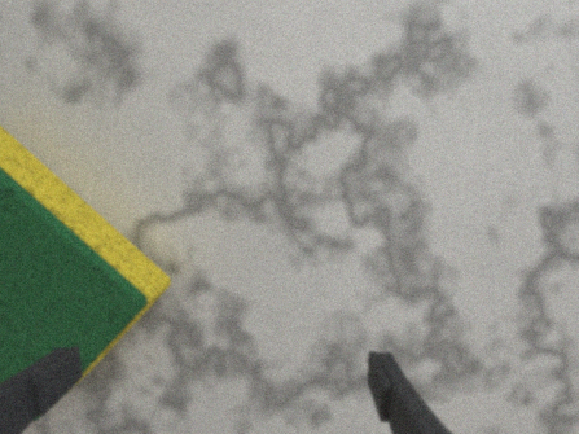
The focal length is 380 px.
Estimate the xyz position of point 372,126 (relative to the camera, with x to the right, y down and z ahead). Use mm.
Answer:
(31, -34, 144)

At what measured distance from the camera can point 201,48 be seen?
0.468ft

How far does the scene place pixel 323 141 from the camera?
14.5 cm

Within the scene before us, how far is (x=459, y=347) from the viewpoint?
0.496 ft

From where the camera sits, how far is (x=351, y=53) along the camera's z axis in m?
0.14

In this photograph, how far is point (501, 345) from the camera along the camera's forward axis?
0.495ft

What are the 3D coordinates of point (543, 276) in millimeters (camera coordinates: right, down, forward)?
(101, 24, 149)

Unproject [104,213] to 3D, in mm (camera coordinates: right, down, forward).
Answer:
(-72, -1, 148)

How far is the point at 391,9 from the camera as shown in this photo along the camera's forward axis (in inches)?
5.56

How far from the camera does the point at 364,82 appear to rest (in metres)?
0.14

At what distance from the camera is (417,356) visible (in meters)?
0.15

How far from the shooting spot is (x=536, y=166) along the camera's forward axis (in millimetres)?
145
